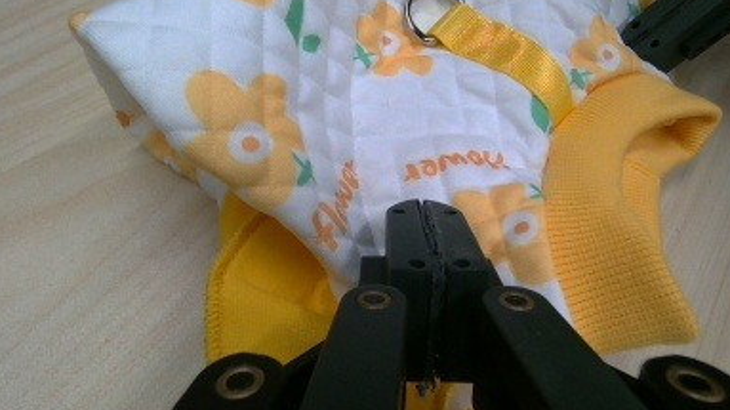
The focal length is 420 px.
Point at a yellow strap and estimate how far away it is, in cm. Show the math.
Pixel: (481, 39)
Opposite edges: (447, 13), (572, 103)
Size in pixels = √((572 - 447)² + (103 - 13)²) = 154 px
Actual size ≈ 5.2 cm
Distance from the camera = focal length × actual size / size in pixels = 420 × 5.2 / 154 = 14.2 cm
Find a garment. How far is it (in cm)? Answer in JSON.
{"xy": [324, 121], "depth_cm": 10.8}
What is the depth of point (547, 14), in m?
0.14
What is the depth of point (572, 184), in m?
0.10
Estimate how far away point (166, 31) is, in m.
0.08
